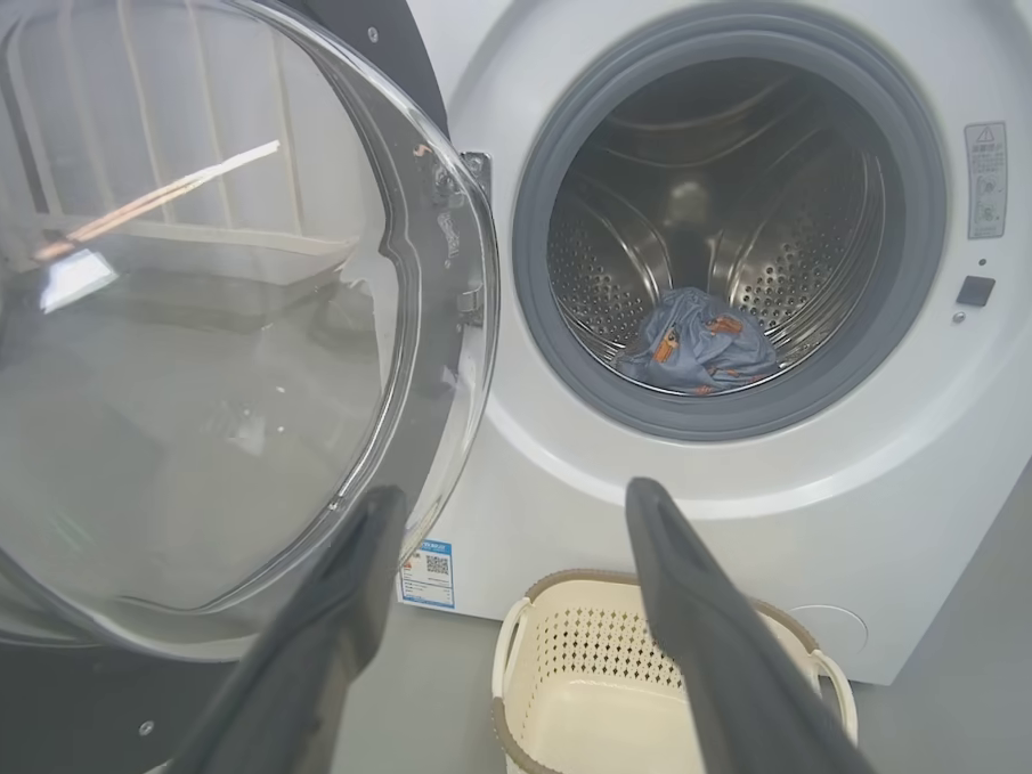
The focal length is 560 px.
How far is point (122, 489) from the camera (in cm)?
23.0
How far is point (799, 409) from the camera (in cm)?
47.7
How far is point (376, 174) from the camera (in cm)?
30.0
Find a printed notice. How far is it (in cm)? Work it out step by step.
Location: (984, 135)
Edges: (985, 123), (989, 237)
Apparent size = sqrt((989 - 985)^2 + (237 - 123)^2) = 114 px
True size ≈ 7.8 cm
Distance = focal length * true size / apparent size = 560 * 7.8 / 114 = 38.3 cm
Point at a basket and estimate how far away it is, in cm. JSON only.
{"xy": [590, 699], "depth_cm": 58.9}
